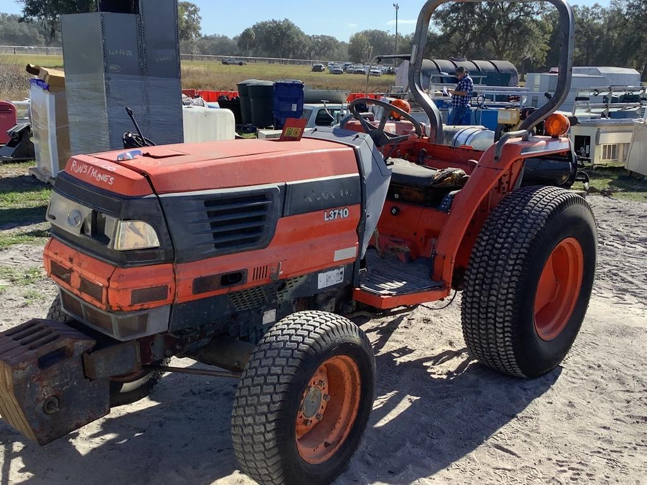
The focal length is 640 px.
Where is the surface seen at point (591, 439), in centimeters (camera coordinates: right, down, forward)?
(143, 105, 340)

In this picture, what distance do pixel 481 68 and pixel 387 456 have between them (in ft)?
68.7

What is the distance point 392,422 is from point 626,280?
3328mm

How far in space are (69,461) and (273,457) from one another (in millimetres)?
1119

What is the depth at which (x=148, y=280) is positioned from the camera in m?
2.50

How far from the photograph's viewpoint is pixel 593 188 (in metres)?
9.91

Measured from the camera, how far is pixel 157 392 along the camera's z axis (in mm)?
3740

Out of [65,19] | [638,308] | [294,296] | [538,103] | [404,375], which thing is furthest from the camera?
[538,103]

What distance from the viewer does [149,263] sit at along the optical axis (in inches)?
99.0

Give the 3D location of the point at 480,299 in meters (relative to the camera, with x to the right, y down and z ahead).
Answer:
(0.90, 0.33, 3.66)

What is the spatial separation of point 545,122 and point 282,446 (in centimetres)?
281

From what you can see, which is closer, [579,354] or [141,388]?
[141,388]

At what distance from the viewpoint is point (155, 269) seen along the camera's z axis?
2523 millimetres

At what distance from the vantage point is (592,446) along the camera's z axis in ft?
11.0

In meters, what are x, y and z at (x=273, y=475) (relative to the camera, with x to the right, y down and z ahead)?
(-0.21, 0.95, 2.60)

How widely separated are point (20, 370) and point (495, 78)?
72.1ft

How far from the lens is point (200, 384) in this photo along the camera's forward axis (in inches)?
152

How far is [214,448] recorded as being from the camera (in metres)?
3.18

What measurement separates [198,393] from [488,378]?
1792 millimetres

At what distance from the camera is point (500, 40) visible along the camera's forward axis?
45.7 metres

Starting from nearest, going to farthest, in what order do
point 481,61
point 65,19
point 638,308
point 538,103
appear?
point 638,308
point 65,19
point 538,103
point 481,61

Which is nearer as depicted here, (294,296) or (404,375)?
(294,296)

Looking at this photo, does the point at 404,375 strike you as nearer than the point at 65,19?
Yes
